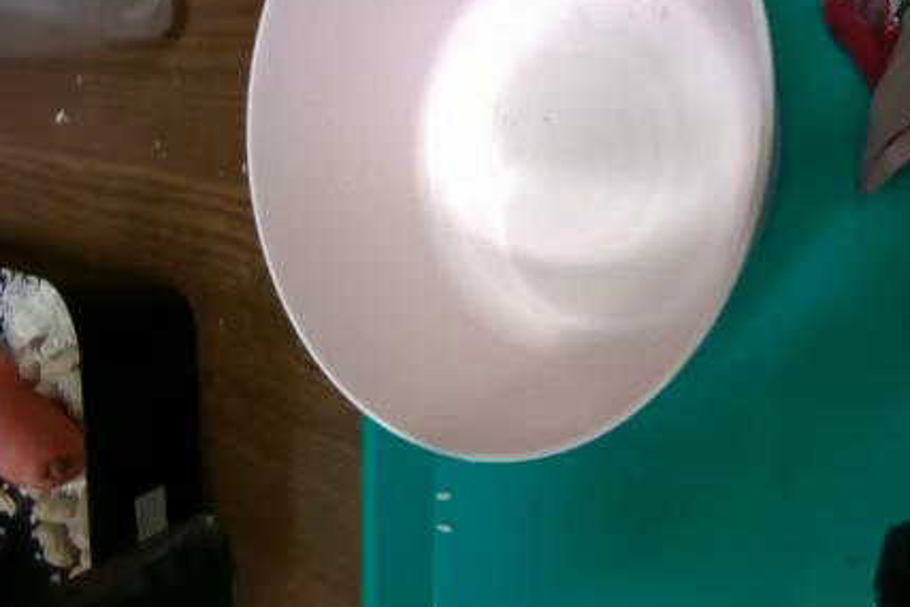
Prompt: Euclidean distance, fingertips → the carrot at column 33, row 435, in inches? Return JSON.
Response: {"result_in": 10.6}

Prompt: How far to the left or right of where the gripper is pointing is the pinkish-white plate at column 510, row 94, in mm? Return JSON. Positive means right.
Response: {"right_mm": -11}

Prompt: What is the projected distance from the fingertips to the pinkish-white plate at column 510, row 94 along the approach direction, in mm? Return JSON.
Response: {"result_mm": 105}

